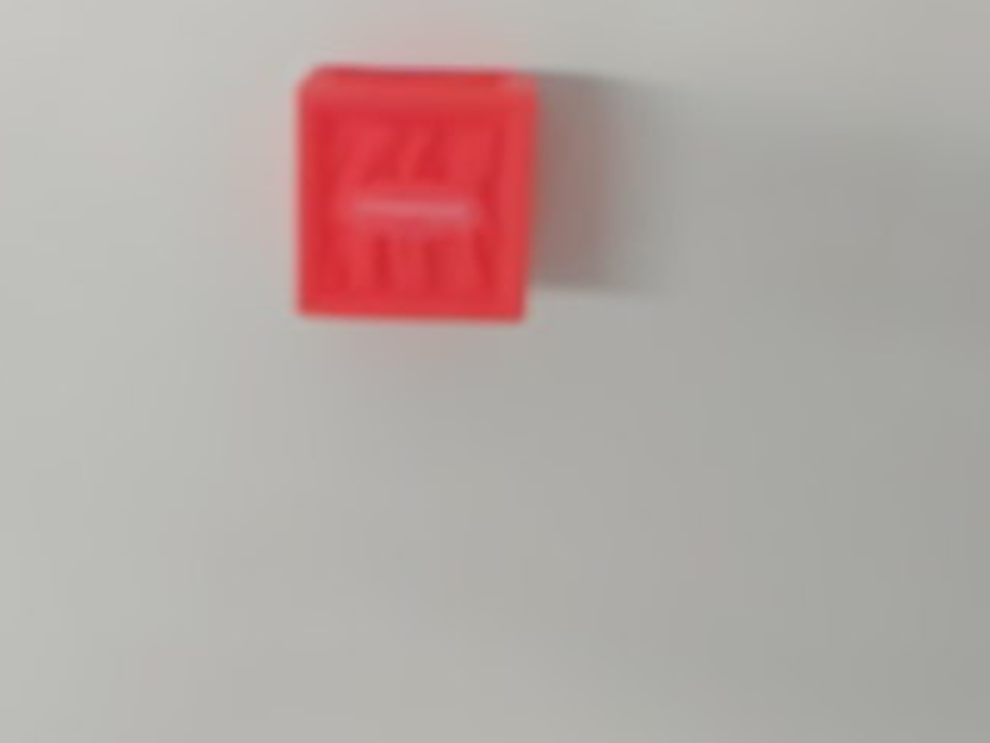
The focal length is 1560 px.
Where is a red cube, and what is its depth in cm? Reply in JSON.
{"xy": [416, 153], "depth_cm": 35.6}
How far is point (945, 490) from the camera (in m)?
0.431
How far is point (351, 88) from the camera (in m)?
0.355
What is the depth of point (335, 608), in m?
0.441
